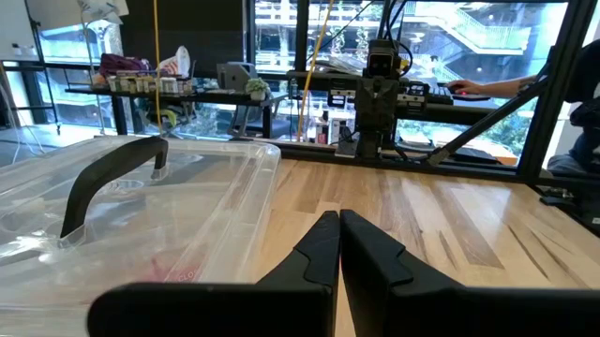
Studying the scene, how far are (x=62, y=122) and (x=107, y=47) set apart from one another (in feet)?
4.650

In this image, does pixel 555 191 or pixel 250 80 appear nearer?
pixel 555 191

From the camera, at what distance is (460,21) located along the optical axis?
3313 mm

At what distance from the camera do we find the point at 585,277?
39.5 centimetres

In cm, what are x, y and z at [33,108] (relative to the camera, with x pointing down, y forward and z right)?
(-93.6, 439.3, -394.7)

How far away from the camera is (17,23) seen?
3855mm

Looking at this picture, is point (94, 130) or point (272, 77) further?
point (94, 130)

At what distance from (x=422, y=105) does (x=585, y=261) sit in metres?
0.344

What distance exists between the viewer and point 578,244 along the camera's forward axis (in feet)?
1.547

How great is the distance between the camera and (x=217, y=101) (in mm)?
2365

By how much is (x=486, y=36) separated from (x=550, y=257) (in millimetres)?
3707

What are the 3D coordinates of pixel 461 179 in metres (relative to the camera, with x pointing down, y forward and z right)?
(0.018, 0.745, 0.394)

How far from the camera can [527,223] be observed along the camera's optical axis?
1.754ft

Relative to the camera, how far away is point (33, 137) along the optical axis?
4.037m

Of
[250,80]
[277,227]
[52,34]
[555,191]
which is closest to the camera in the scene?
[277,227]

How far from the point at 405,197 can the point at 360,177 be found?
12.5 centimetres

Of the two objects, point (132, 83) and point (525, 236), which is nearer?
point (525, 236)

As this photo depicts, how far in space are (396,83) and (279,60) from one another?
11.121 ft

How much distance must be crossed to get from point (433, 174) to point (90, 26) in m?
4.925

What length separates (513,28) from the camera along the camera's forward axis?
128.11 inches

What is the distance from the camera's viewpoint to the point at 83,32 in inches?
155.54

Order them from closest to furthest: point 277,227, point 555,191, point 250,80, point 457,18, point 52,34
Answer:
point 277,227 → point 555,191 → point 250,80 → point 457,18 → point 52,34

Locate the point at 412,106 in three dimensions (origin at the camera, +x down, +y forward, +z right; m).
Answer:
(-0.127, 0.585, 0.212)
